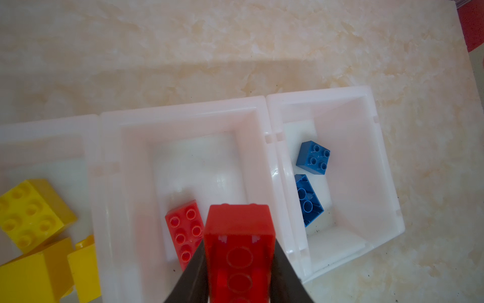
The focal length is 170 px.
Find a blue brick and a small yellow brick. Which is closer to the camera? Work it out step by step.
Blue brick: at (313, 157), depth: about 21.1 cm
Small yellow brick: at (83, 262), depth: about 13.5 cm
Depths: 13.5 < 21.1
Answer: small yellow brick
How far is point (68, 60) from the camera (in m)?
0.18
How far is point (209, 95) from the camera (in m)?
0.21
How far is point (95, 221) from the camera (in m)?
0.10
